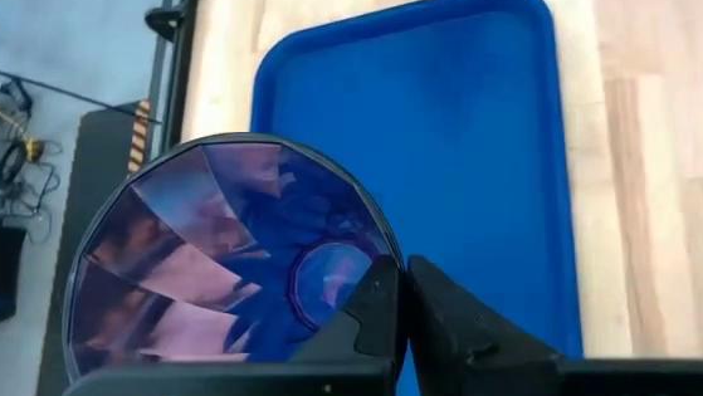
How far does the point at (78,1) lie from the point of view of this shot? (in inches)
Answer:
101.3
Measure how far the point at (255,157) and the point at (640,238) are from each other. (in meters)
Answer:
0.353
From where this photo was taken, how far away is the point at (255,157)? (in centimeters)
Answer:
12.8
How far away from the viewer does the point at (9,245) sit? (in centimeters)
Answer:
227.9
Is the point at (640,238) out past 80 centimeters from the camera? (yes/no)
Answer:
no
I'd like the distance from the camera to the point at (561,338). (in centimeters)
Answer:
34.0
